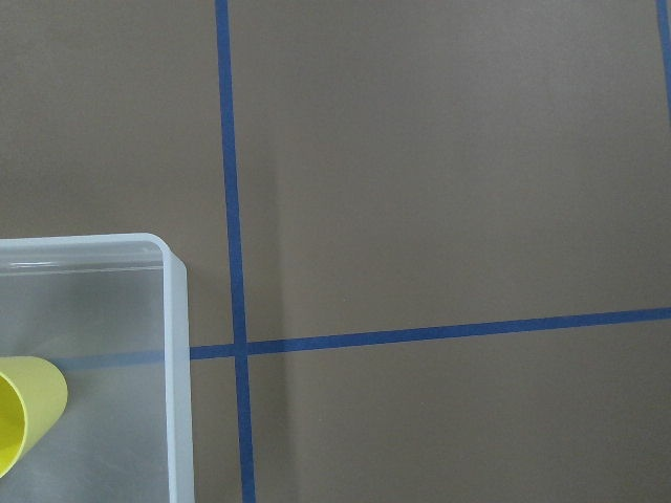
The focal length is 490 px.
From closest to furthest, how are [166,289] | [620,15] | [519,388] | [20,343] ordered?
[166,289]
[20,343]
[519,388]
[620,15]

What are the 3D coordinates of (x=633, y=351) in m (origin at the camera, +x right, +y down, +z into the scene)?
(0.264, 0.086, 0.431)

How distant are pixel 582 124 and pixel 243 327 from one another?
1.135ft

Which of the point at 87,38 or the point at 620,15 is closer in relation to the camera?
the point at 87,38

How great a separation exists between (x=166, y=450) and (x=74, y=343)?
0.355 ft

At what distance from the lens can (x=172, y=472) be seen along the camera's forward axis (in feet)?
0.935

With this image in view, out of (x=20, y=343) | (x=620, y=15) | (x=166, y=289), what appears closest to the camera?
(x=166, y=289)

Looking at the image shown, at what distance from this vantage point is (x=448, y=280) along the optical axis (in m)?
0.414

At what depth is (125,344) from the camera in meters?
0.378

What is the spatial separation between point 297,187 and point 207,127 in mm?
87

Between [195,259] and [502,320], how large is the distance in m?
0.262

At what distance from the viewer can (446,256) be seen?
0.415 metres

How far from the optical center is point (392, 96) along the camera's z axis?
0.416 m

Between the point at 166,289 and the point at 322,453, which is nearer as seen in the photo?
the point at 166,289

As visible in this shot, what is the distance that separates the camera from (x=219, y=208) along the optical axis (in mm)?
393

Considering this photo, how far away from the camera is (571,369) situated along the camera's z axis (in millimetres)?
423

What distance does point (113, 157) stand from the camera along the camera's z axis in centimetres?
38.5

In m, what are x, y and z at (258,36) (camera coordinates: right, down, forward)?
(-0.064, -0.181, 0.405)

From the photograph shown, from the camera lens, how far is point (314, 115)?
40.7cm

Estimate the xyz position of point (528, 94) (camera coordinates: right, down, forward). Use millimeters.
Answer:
(171, -141, 432)

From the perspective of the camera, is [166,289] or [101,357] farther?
[101,357]

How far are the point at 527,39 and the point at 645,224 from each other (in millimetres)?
197

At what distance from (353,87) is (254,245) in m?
0.158
